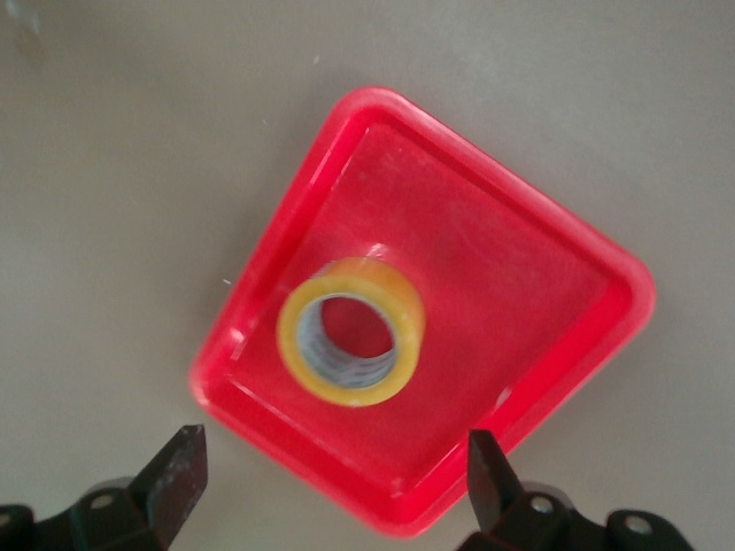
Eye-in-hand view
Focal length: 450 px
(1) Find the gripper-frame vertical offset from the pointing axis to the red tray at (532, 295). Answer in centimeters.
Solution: 2.5 cm up
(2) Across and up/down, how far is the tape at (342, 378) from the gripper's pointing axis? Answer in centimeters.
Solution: 1.0 cm left; 4.7 cm down
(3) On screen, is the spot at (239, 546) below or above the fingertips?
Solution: below
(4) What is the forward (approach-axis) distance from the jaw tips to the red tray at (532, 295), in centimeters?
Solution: 18.2 cm
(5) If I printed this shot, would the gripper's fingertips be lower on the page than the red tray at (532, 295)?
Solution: yes
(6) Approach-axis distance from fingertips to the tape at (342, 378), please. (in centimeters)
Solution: 19.9 cm
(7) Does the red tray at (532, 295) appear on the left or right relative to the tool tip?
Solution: right
